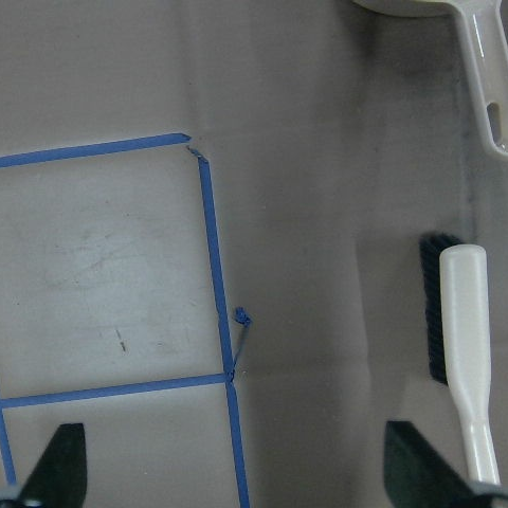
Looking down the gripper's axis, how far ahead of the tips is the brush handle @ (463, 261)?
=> About 0.263 meters
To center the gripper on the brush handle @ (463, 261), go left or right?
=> Right
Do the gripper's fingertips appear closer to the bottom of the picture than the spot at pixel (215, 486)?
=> No
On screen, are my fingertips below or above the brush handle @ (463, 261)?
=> Below
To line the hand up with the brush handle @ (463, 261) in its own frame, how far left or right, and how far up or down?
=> Right: 0.209 meters, up: 0.023 meters
